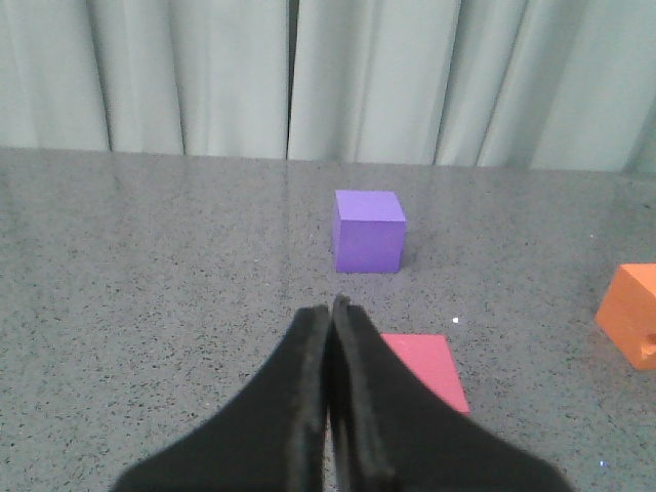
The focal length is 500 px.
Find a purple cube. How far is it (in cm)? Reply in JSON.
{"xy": [370, 219], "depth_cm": 45.6}
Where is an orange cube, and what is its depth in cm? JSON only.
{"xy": [627, 310], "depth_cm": 40.4}
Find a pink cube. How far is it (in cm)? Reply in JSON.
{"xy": [424, 354], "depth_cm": 31.4}
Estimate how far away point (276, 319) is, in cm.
42.1
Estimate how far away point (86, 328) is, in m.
0.40
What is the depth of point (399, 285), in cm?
47.2
